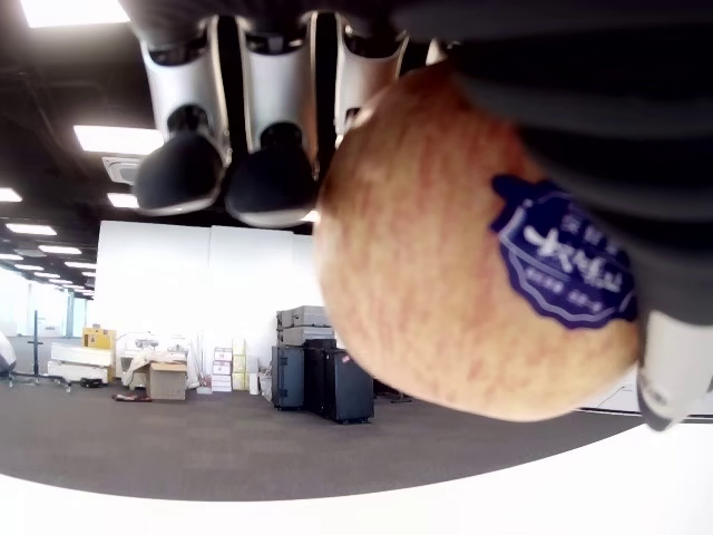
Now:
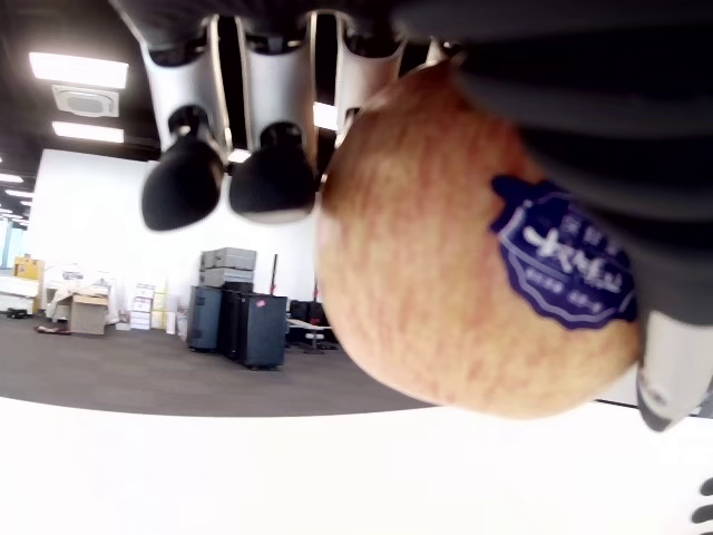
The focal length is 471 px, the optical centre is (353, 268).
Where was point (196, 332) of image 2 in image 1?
[281, 391]
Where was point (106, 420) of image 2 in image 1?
[254, 511]
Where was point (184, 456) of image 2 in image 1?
out of view
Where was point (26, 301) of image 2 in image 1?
[100, 370]
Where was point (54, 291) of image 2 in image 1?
[129, 360]
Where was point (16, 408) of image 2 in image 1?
[150, 509]
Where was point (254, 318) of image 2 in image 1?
[340, 373]
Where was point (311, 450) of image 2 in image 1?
[470, 513]
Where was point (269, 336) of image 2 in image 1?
[357, 389]
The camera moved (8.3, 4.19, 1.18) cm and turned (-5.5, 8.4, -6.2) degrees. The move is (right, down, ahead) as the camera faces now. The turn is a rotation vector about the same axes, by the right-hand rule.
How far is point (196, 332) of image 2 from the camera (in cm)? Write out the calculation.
Match in image 1: (281, 391)
Lens distortion: too large to triangulate
Depth ≈ 496.2 cm
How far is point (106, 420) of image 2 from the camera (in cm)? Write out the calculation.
Match in image 1: (254, 511)
Lens distortion: too large to triangulate
Depth ≈ 48.8 cm
